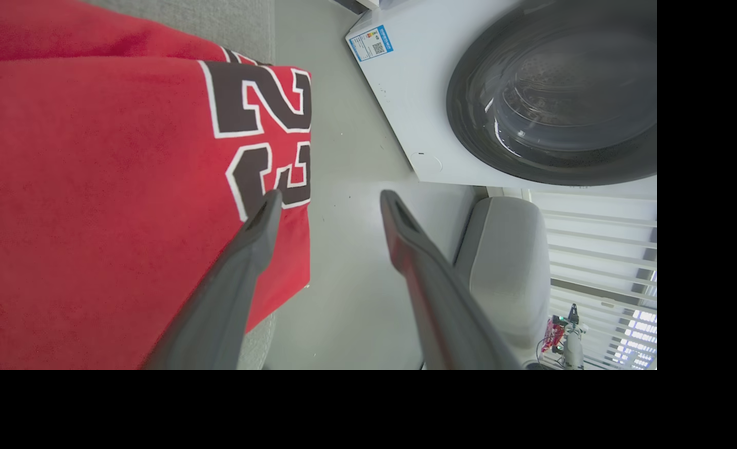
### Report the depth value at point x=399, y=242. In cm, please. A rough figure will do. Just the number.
8

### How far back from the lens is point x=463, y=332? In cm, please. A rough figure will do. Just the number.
5

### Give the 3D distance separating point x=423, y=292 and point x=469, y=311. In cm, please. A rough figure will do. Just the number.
1

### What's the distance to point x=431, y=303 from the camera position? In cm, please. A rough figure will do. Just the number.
6

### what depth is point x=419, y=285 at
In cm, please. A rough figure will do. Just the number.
7

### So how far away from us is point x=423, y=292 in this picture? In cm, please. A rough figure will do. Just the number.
7

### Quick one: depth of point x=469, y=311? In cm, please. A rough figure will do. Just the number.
6

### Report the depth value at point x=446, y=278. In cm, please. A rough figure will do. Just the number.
7

